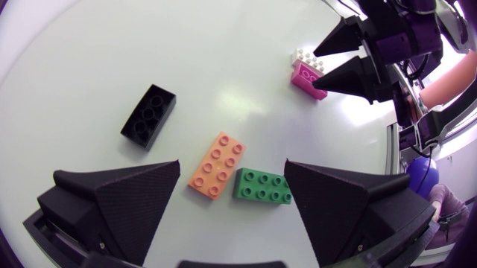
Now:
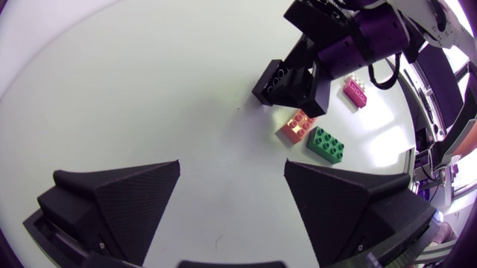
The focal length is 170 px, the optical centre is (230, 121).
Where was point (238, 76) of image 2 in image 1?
[121, 120]
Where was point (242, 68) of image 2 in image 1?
[127, 104]
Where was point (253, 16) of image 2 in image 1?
[152, 13]
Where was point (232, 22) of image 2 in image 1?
[121, 34]
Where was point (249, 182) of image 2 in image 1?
[164, 257]
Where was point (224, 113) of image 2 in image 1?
hidden
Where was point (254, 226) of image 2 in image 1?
out of view
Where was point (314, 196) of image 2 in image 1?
on the gripper
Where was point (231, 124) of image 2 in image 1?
hidden
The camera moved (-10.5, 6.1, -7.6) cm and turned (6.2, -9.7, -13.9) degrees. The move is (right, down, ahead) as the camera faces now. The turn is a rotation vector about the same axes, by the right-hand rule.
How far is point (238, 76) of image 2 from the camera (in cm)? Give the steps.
In image 1: (121, 120)
Lens distortion: too large to triangulate
Estimated depth ≈ 25.9 cm
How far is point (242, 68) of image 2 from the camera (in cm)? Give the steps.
In image 1: (127, 104)
Lens distortion: too large to triangulate
Estimated depth ≈ 26.9 cm
